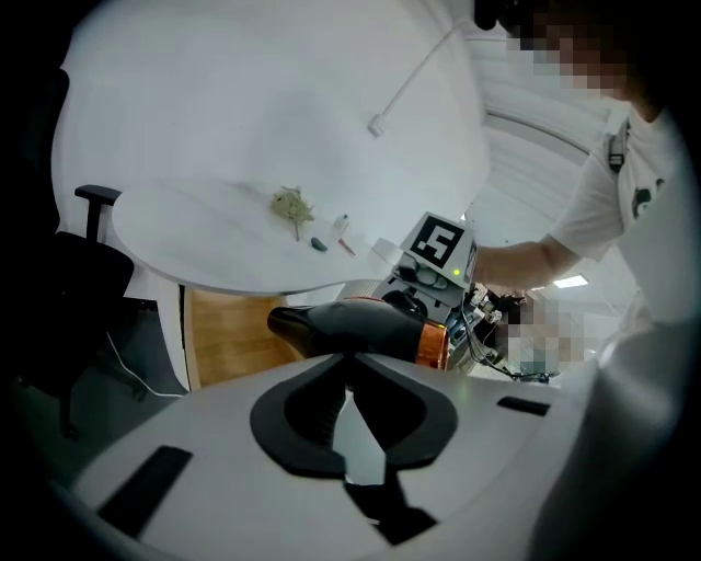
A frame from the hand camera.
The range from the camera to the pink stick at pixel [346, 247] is 59.3 cm.
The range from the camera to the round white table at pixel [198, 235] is 19.6 cm.
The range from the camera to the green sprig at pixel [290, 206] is 48.2 cm.
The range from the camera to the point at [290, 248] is 34.1 cm.
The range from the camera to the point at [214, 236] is 21.7 cm.
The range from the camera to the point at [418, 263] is 19.3 cm.
